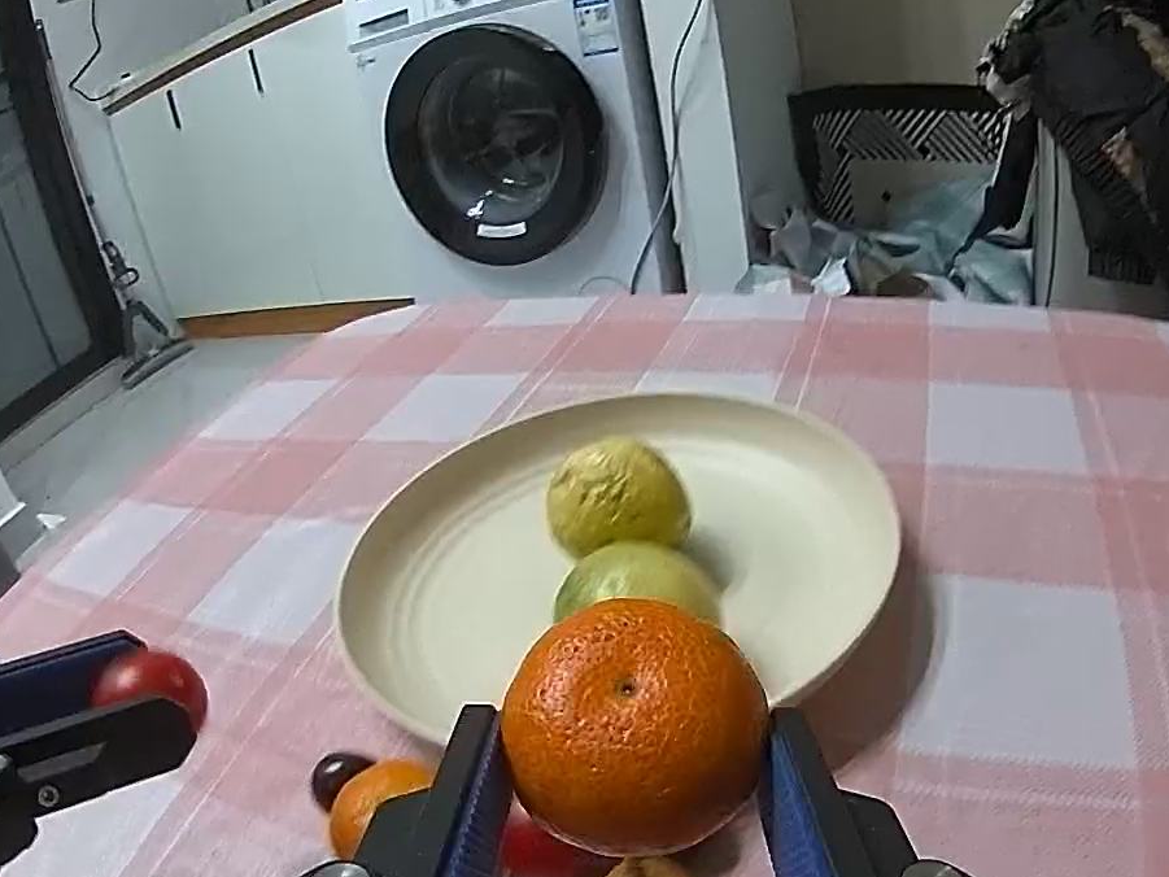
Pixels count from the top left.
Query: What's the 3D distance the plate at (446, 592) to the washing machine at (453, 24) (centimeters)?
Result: 143.0
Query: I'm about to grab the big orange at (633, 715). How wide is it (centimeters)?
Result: 3.6
